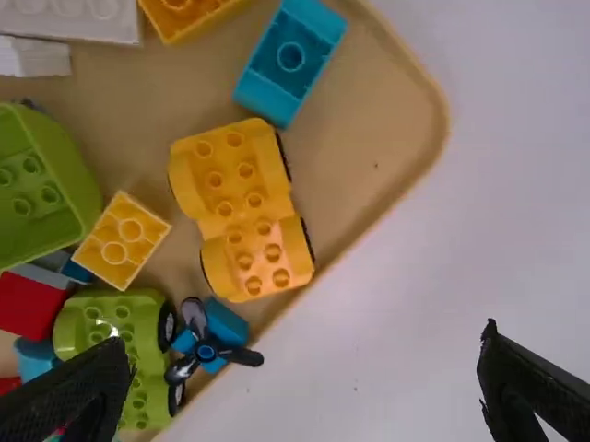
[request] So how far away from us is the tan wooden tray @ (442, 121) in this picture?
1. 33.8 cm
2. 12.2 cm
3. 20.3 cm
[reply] 3.
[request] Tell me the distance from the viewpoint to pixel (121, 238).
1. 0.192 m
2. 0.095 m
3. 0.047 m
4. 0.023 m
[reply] 1.
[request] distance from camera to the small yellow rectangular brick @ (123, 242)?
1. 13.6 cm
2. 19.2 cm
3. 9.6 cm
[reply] 2.
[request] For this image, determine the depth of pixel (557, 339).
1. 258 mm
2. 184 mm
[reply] 1.
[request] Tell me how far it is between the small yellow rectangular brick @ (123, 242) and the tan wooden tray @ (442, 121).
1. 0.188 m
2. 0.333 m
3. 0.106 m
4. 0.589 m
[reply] 1.
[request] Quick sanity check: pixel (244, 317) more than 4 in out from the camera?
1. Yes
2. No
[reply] 1.
